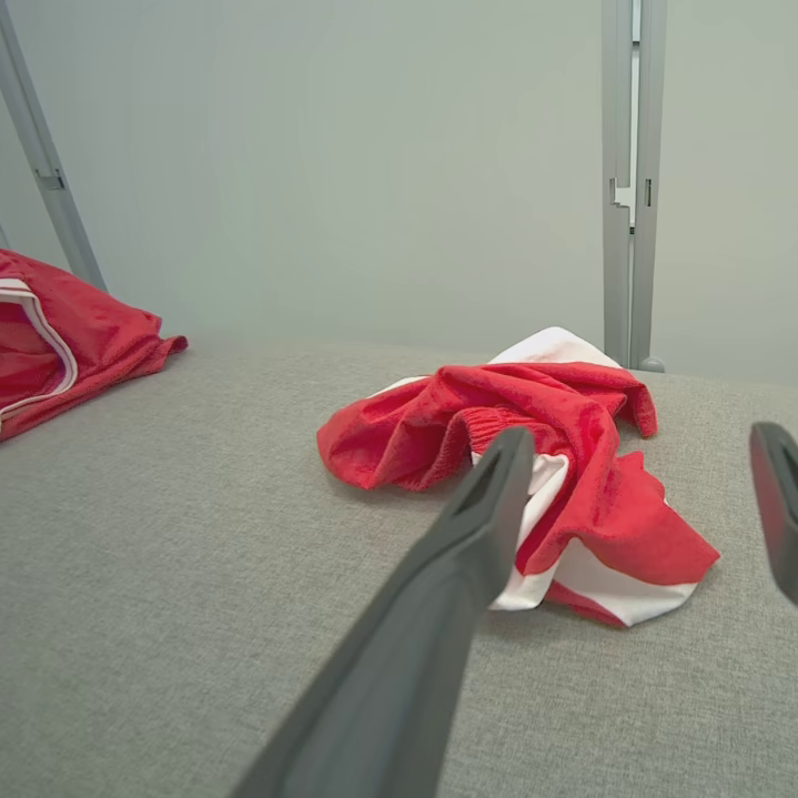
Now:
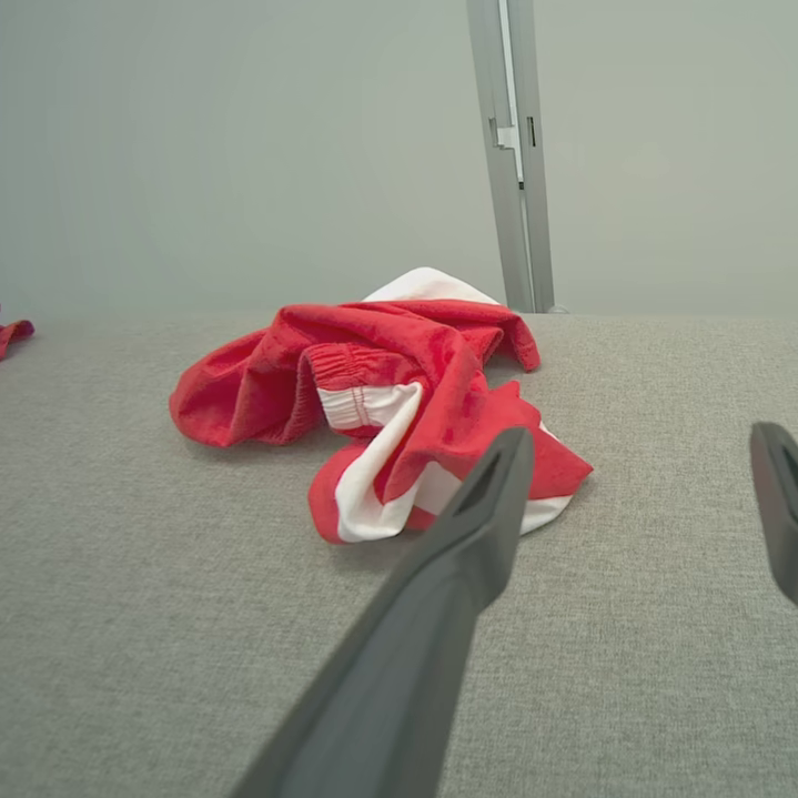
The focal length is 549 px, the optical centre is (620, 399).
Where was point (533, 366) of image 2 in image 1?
[650, 433]
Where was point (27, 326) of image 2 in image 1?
[182, 341]
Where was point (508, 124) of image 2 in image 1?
[627, 184]
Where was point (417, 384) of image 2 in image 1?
[564, 457]
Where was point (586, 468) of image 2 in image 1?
[713, 555]
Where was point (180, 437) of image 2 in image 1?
[323, 473]
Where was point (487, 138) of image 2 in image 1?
[605, 195]
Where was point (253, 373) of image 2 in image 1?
[406, 425]
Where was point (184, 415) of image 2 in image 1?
[334, 455]
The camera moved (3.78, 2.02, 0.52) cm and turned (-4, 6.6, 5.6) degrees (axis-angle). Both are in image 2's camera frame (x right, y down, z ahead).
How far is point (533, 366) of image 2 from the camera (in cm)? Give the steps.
In image 1: (650, 433)
Lens distortion: small
Corrected for the turn = (650, 433) rotated by (4, -6.6, -5.6) degrees = (588, 395)
Disparity in x = 588 - 533 = 55 px
Pixels from centre = 588 - 620 = -32 px
Depth = (focal length × move right - pixels from centre × move ahead) / disparity = (549 × 3.78 - (-32) × 0.52) / 55 = (2075.22 - (-16.64)) / 55 = 2091.86 / 55 = 38.0 cm
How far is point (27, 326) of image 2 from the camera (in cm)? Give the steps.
In image 1: (182, 341)
Lens distortion: too large to triangulate
Depth by eye ≈ 47.4 cm
